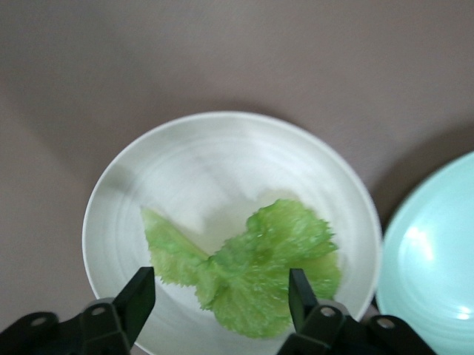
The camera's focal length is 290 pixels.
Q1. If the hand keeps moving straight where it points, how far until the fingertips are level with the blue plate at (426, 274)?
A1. 63mm in the pointing direction.

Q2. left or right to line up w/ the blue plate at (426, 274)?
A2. I'd say right.

